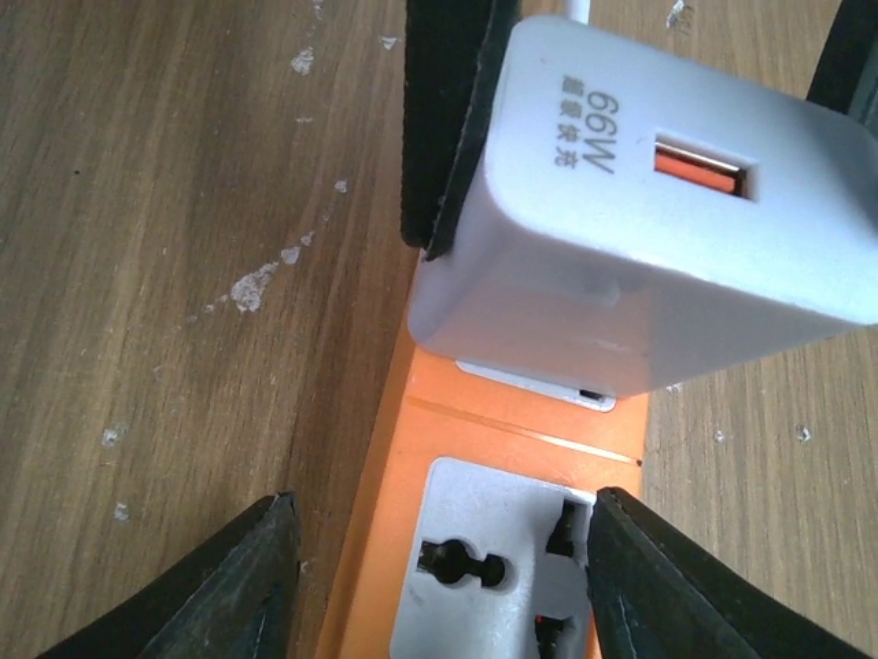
Along the camera's depth axis, is the plug at <668, 220> farther or closer than the orange power strip at <441, 411>? Format: JSON
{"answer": "closer"}
State which side of the image the plug at <668, 220> should be moved toward to align with the gripper. Format: JSON
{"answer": "left"}
Going by the image alone, is the orange power strip at <441, 411> on the right or the left of the plug at <668, 220>? Format: JSON
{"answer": "left"}
